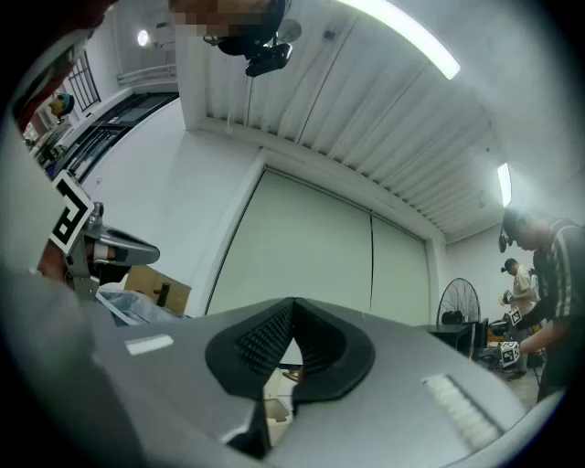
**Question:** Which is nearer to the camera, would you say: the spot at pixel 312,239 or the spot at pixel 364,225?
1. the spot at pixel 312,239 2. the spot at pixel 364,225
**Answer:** 1.

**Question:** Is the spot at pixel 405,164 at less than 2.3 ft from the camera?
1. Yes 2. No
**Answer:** 2.

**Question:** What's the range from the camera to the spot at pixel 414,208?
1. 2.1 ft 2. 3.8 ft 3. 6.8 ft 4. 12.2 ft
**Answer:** 3.

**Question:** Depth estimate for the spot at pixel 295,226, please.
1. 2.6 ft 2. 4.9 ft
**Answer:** 2.

